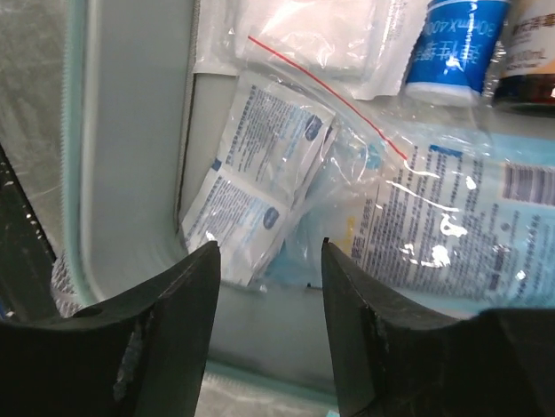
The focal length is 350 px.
The 3D distance between the spot at <53, 35> and the spot at <346, 108> comes to 181 mm.
The spot at <489, 92> has a depth from the camera of 145 mm.
The real-world distance between the spot at <154, 171> and the spot at <489, 92> is approximately 154 mm.
Ranking the spot at <154, 171> and the spot at <186, 340> by depth, the farther comes out as the spot at <154, 171>.
The distance of the spot at <186, 340> from the spot at <47, 388> is about 53 mm.
Comparing the spot at <47, 388> and the spot at <346, 108>, the more distant object is the spot at <346, 108>.
